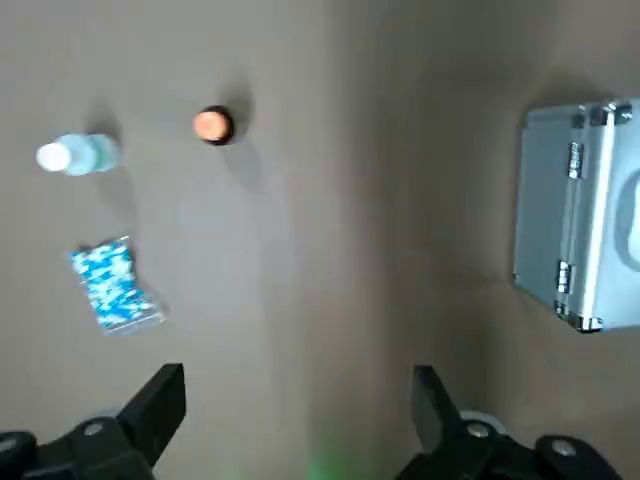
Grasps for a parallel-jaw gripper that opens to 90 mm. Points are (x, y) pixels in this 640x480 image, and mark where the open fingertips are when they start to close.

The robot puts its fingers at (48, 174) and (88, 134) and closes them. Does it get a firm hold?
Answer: Yes

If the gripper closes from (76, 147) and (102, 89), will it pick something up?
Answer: No

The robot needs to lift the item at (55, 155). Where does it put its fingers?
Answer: [[45, 134], [94, 175]]

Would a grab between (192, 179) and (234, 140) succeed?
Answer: No

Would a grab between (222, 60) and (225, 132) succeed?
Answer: No

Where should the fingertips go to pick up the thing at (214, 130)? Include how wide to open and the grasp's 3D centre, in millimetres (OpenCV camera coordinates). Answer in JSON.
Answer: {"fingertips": [[217, 154], [219, 98]], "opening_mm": 63, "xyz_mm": [-118, -136, 444]}

